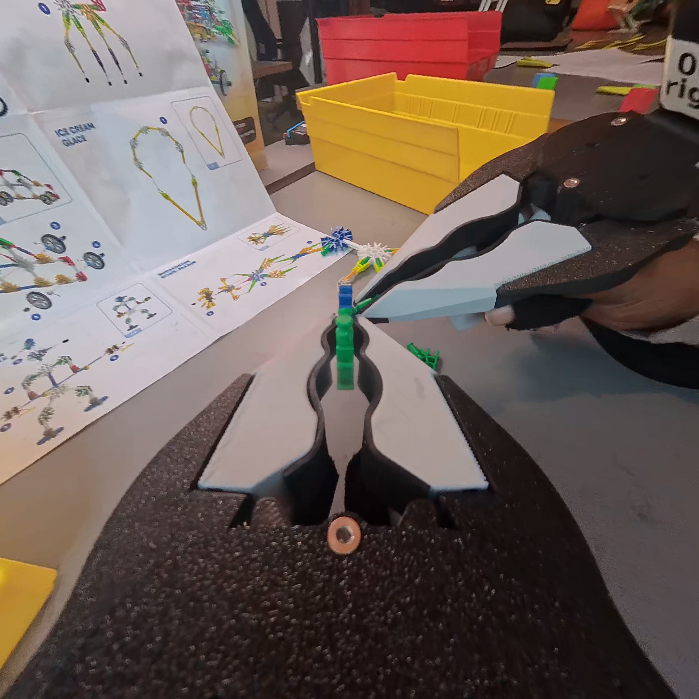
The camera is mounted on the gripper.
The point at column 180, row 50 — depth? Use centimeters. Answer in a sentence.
Relative to the camera, the point at column 180, row 50 sits at a depth of 30.7 centimeters.

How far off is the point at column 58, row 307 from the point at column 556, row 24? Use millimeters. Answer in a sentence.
In the real scene, the point at column 556, row 24 and the point at column 58, row 307 are separated by 1671 millimeters, point to point.

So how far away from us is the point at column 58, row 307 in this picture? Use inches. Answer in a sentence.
The estimated depth of the point at column 58, row 307 from the camera is 11.2 inches.

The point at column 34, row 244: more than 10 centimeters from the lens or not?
yes

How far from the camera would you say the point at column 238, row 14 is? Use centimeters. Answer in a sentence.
The point at column 238, row 14 sits 37.2 centimeters from the camera.

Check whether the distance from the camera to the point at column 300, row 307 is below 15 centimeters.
no

